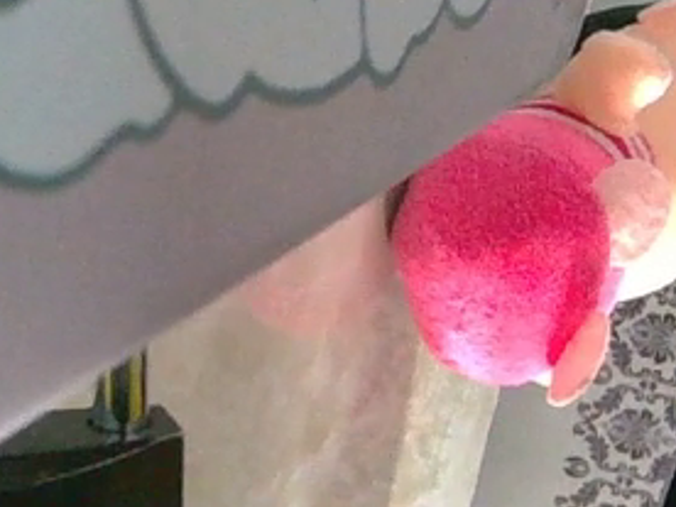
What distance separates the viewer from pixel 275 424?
26.5cm

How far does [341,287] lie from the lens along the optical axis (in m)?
0.292

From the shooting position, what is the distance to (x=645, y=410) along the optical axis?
0.619 m

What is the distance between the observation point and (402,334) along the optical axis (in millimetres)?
362

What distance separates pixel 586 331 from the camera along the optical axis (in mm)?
299

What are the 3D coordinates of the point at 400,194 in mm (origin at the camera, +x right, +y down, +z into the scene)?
(19, -19, 322)

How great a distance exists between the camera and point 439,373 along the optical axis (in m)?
0.430

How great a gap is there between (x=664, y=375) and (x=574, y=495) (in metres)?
0.091

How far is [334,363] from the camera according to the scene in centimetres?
30.1

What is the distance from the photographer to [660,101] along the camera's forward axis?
1.149 ft

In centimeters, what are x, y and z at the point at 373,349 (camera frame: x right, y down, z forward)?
(1.1, 3.2, 33.3)

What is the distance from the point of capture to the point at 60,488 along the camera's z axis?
7.0 cm

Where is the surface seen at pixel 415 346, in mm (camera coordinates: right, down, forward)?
(29, 36, 384)

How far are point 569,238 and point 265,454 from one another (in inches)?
4.15
